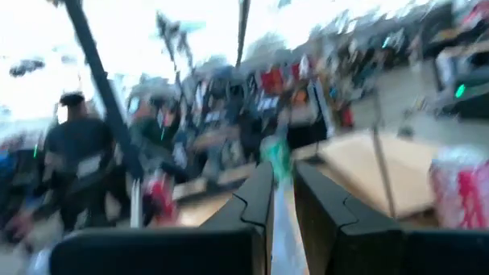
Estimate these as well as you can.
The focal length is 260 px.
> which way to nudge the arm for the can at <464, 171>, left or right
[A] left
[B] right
[B] right
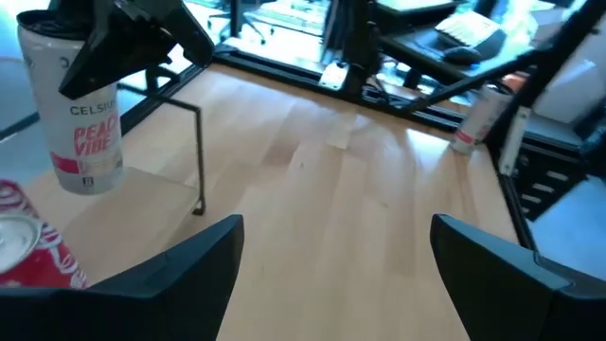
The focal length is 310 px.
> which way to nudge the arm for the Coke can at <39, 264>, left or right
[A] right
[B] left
[B] left
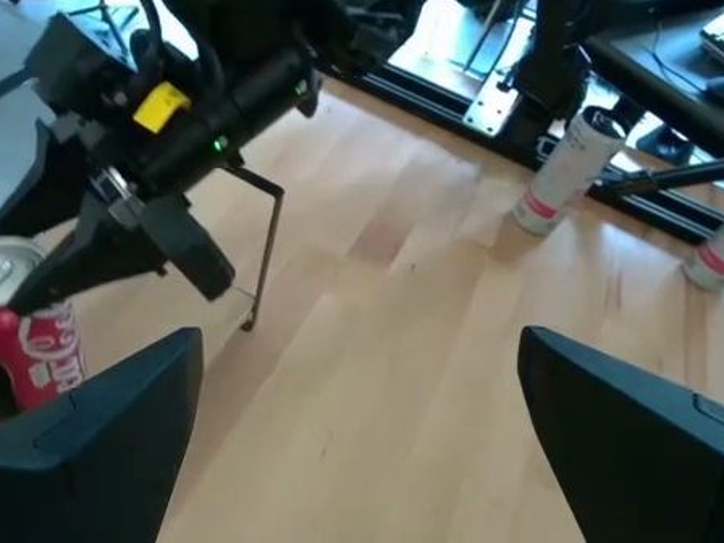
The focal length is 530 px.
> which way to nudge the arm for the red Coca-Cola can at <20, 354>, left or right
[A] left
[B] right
[A] left
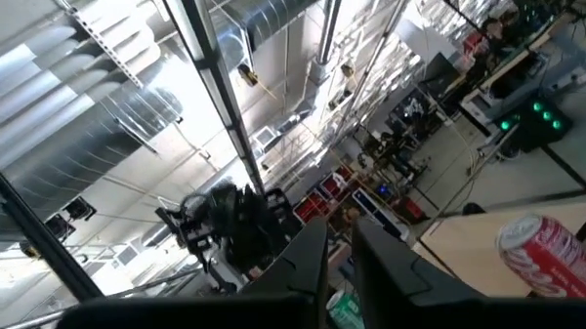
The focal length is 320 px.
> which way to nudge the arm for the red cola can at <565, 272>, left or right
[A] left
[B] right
[B] right
